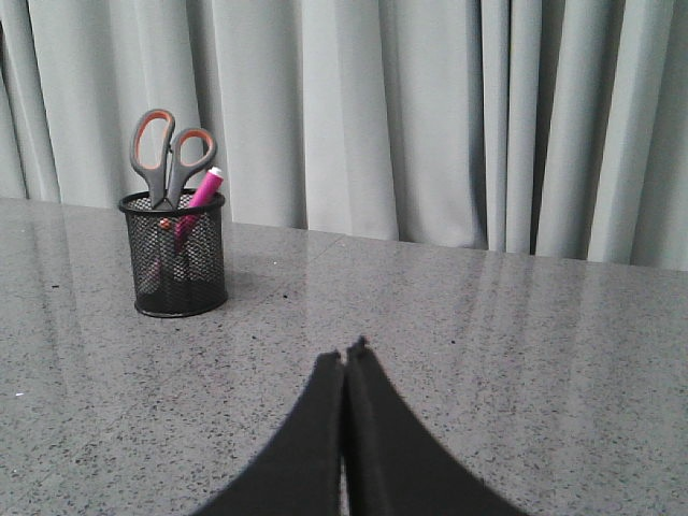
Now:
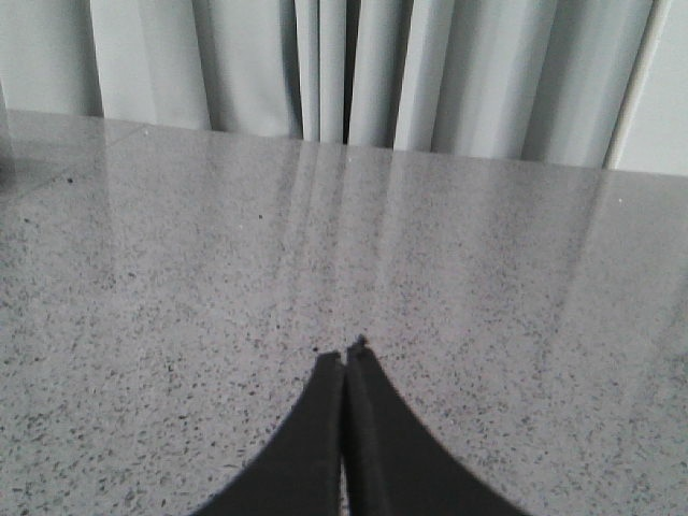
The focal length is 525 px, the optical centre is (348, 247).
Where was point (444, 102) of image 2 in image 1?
[646, 212]
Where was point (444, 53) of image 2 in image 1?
[645, 163]
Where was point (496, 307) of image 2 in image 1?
out of view
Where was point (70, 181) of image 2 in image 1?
[285, 297]
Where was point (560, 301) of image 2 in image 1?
out of view
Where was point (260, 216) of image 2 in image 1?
[453, 341]
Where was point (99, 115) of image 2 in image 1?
[304, 228]
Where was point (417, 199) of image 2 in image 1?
[622, 327]
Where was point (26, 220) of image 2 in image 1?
[253, 338]
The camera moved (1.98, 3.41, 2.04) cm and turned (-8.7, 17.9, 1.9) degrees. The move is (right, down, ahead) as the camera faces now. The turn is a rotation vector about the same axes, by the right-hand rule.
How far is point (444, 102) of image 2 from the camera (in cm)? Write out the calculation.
Same point in image 1: (646, 212)
Lens distortion: small
Corrected for the turn = (646, 212) rotated by (8.7, -17.9, -1.9) degrees = (458, 132)
Parallax in y = 132 − 102 = 30 px
Pixels from centre = 132 − 247 = -115 px
Depth = (focal length × move down − pixels from centre × move ahead) / parallax = (525 × 3.41 − (-115) × 2.04) / 30 = (1790.25 − (-234.6)) / 30 = 2024.85 / 30 = 67.5 cm
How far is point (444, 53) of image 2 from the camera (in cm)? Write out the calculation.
Same point in image 1: (645, 163)
Lens distortion: small
Corrected for the turn = (645, 163) rotated by (8.7, -17.9, -1.9) degrees = (458, 86)
Parallax in y = 86 − 53 = 33 px
Pixels from centre = 86 − 247 = -161 px
Depth = (focal length × move down − pixels from centre × move ahead) / parallax = (525 × 3.41 − (-161) × 2.04) / 33 = (1790.25 − (-328.44)) / 33 = 2118.69 / 33 = 64.2 cm
